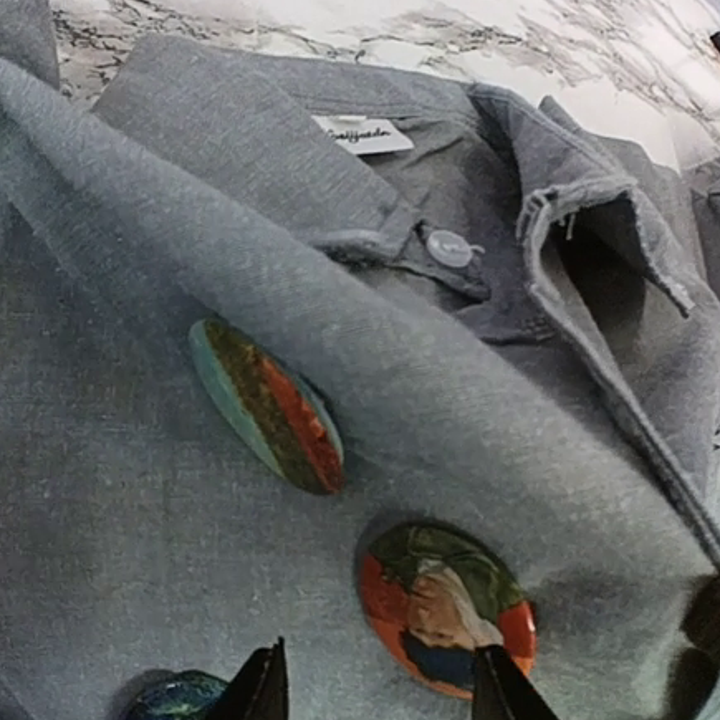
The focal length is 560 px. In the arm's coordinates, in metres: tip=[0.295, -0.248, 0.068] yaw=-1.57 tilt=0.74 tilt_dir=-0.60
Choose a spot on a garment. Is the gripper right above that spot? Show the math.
Garment: at (60, 528)
Where the gripper would land: (282, 603)
Offset right in the picture ≈ -0.059 m
Offset up in the picture ≈ 0.021 m
Picture right, in the arm's axes = (cos(yaw), sin(yaw)) = (cos(-1.57), sin(-1.57)) = (0.001, -1.000)
Picture up, in the arm's axes = (-sin(yaw), cos(yaw)) = (1.000, 0.001)
Move = offset right · picture right + offset up · picture up = -0.059 · (0.001, -1.000) + 0.021 · (1.000, 0.001) = (0.021, 0.059) m
Target = tip + move = (0.295, -0.248) + (0.021, 0.059) = (0.316, -0.189) m
Length of the move = √(0.021² + 0.059²) = 0.063 m
Lined up (within 0.02 m)? 0.063 ≥ 0.02, so no
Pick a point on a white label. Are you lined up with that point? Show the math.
White label: at (361, 134)
Where the gripper would land: (282, 603)
Offset right in the picture ≈ 0.020 m
Offset up in the picture ≈ 0.139 m
Picture right, in the arm's axes = (cos(yaw), sin(yaw)) = (cos(-1.57), sin(-1.57)) = (0.001, -1.000)
Picture up, in the arm's axes = (-sin(yaw), cos(yaw)) = (1.000, 0.001)
Move = offset right · picture right + offset up · picture up = 0.020 · (0.001, -1.000) + 0.139 · (1.000, 0.001) = (0.139, -0.020) m
Target = tip + move = (0.295, -0.248) + (0.139, -0.020) = (0.434, -0.268) m
Length of the move = √(0.139² + (-0.020)²) = 0.140 m
Lined up (within 0.02 m)? 0.140 ≥ 0.02, so no
